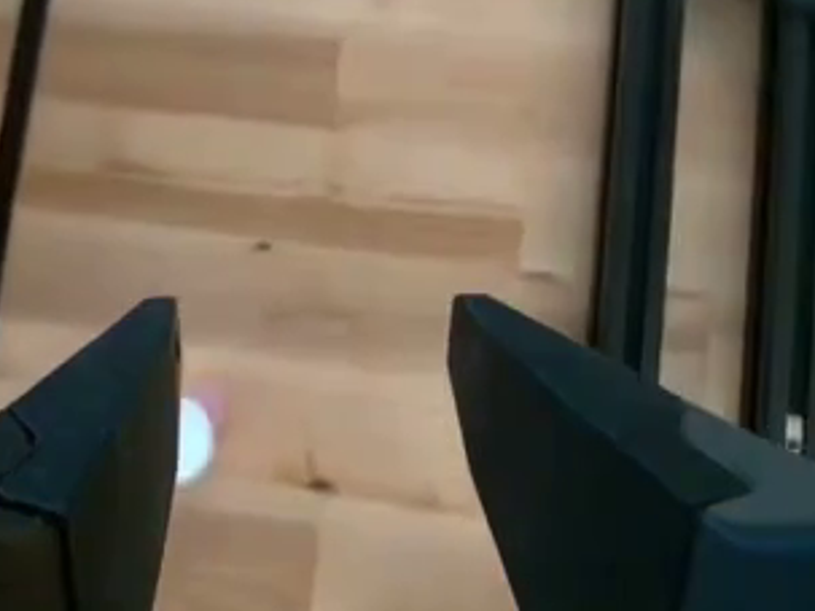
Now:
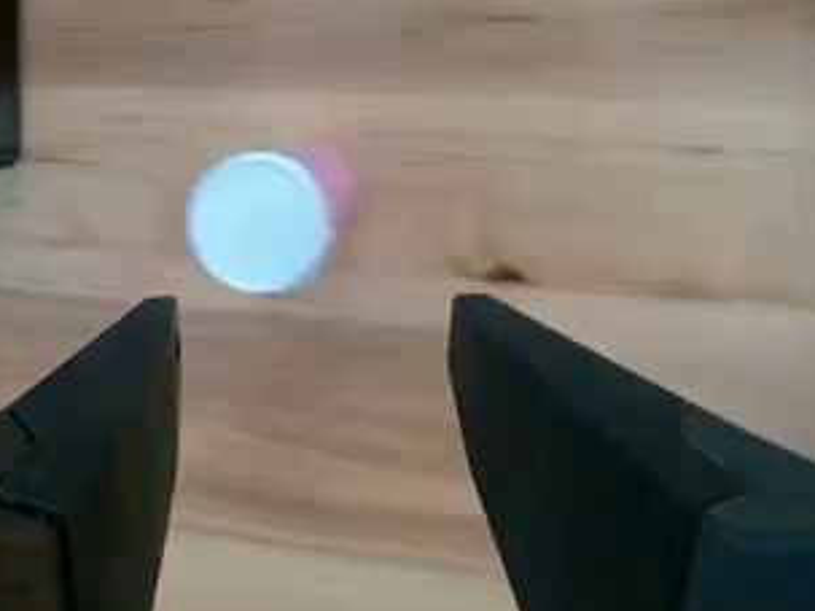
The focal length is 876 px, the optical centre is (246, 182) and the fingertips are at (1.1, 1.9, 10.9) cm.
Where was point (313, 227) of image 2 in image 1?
[210, 446]
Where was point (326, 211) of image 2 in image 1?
[219, 437]
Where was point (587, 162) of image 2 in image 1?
[376, 413]
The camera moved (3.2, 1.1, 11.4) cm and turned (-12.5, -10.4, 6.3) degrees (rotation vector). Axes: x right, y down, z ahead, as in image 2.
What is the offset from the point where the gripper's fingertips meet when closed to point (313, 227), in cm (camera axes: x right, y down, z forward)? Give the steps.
In image 1: (210, 446)
Lens distortion: small
Without the rotation = (210, 446) rotated by (12.5, 10.4, -6.3) degrees = (387, 243)
Shift in x = 387 - 313 = 74 px
Pixels from centre = 387 - 246 = 141 px
Depth = (focal length × move right - pixels from centre × move ahead) / shift = (876 × 3.2 - 141 × 11.4) / 74 = (2803.2 - 1607.4) / 74 = 1195.8 / 74 = 16.2 cm
Right of the camera = (x - centre x) × depth / focal length = (313 - 246) × 16.2 / 876 = 1.2 cm
Down from the camera = (y - centre y) × depth / focal length = (227 - 182) × 16.2 / 876 = 0.8 cm
From the fingertips = (right, down, depth) - fingertips = (1.2, 0.8, 16.2) - (1.1, 1.9, 10.9) = (0.1, -1.1, 5.3) cm
Between the fingers? no
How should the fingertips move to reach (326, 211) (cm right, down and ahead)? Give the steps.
In image 1: (219, 437)
Lens distortion: small
Without the rotation = (219, 437) rotated by (12.5, 10.4, -6.3) degrees = (395, 234)
Shift in x = 395 - 326 = 69 px
Pixels from centre = 395 - 246 = 149 px
Depth = (focal length × move right - pixels from centre × move ahead) / shift = (876 × 3.2 - 149 × 11.4) / 69 = (2803.2 - 1698.6) / 69 = 1104.6 / 69 = 16.0 cm
Right of the camera = (x - centre x) × depth / focal length = (326 - 246) × 16.0 / 876 = 1.5 cm
Down from the camera = (y - centre y) × depth / focal length = (211 - 182) × 16.0 / 876 = 0.5 cm
From the fingertips = (right, down, depth) - fingertips = (1.5, 0.5, 16.0) - (1.1, 1.9, 10.9) = (0.4, -1.4, 5.1) cm
Between the fingers? no
